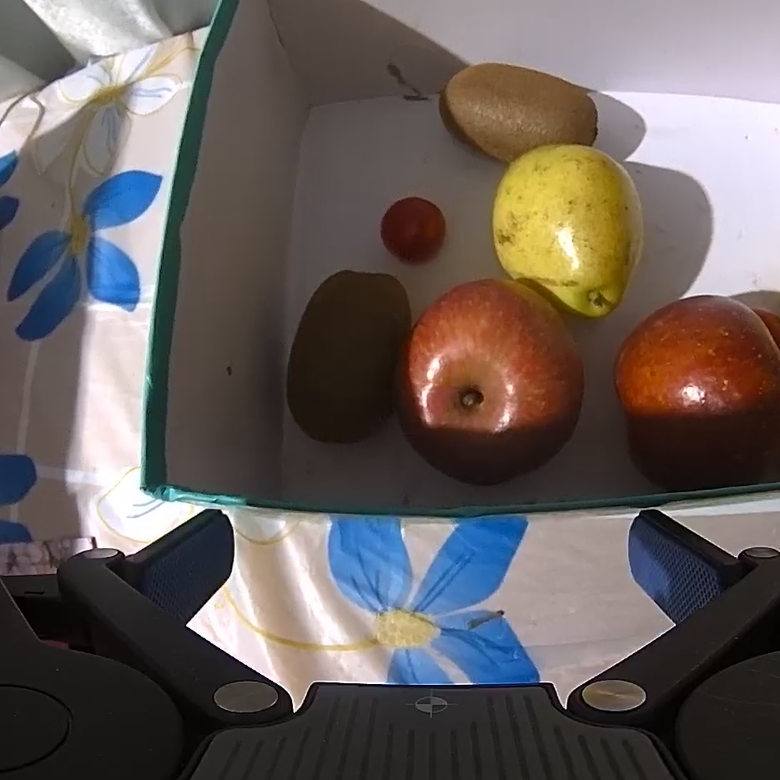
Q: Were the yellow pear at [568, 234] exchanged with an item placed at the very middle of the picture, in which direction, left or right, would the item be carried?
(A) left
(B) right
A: B
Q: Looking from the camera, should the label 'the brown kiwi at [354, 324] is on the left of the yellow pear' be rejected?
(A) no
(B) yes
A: A
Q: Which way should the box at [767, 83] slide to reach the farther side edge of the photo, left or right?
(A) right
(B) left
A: B
